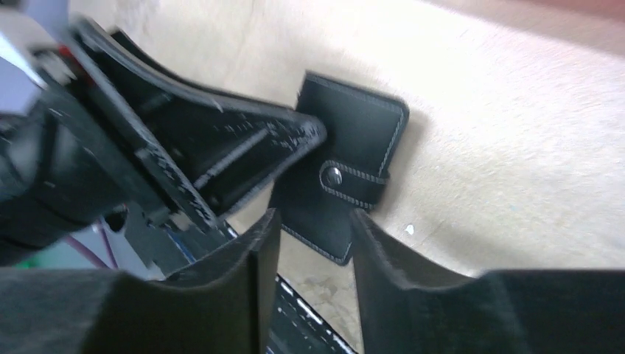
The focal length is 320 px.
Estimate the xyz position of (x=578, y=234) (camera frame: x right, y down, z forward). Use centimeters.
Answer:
(11.9, 2.4, 14.4)

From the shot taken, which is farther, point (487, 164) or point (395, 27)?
point (395, 27)

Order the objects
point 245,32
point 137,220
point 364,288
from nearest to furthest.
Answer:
point 364,288 < point 245,32 < point 137,220

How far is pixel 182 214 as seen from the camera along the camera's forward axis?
15.9cm

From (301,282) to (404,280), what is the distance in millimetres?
188

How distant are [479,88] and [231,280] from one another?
0.155 meters

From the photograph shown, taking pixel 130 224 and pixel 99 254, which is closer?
pixel 130 224

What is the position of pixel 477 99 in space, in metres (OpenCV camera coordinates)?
(0.082, -0.043, 0.164)

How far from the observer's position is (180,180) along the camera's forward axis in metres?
0.145

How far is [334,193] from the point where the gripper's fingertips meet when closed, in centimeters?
4.9

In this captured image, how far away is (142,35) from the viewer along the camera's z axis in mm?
351

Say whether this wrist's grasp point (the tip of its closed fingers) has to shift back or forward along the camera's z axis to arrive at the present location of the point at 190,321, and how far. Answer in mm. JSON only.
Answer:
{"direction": "back", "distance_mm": 99}

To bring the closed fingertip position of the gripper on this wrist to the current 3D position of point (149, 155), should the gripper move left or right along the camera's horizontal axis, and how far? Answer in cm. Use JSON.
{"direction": "left", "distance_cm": 7.0}

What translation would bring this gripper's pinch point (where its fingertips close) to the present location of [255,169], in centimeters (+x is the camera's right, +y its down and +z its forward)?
(-3.2, -2.2, 2.3)

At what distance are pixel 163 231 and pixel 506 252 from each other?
1.044 ft

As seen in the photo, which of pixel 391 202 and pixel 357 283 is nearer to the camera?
pixel 357 283

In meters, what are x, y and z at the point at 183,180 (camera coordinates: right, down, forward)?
(-0.061, -0.001, 0.145)

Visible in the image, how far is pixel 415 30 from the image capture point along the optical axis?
18.0 cm

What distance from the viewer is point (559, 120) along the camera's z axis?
0.475ft

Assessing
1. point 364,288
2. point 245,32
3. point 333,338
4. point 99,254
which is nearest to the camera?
point 364,288

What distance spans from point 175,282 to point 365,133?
13.8cm

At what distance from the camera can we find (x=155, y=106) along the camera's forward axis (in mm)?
139

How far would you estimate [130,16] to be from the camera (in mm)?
364

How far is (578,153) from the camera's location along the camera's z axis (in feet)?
0.466

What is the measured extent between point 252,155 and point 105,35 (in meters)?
0.079

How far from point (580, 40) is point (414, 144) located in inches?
3.36

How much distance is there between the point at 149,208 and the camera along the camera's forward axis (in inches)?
5.97
